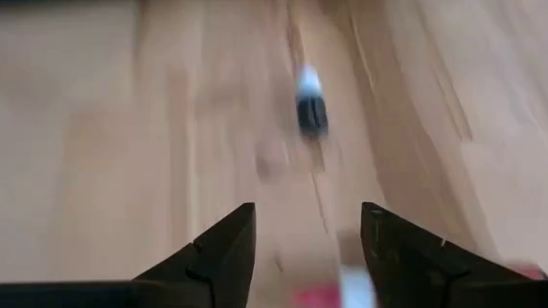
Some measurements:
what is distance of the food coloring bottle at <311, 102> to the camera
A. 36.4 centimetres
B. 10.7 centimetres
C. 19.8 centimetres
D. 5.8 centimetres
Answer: C. 19.8 centimetres
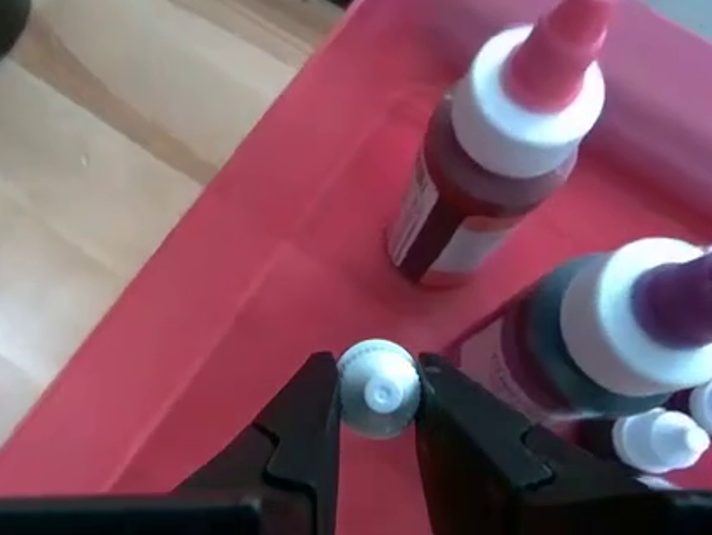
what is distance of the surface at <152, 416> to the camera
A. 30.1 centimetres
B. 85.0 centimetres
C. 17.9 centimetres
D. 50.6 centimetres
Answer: C. 17.9 centimetres
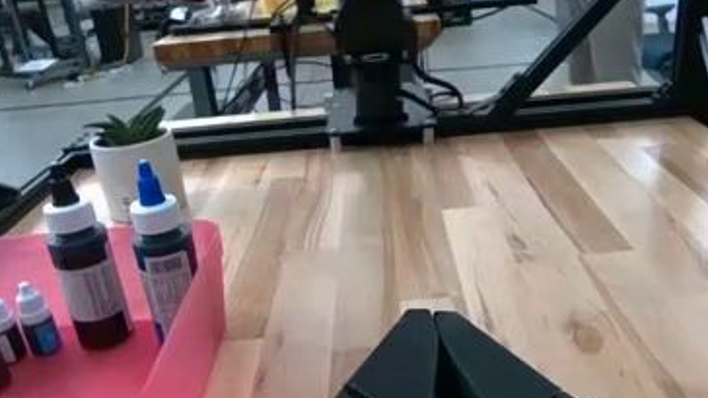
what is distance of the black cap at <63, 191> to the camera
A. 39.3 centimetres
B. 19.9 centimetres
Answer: A. 39.3 centimetres
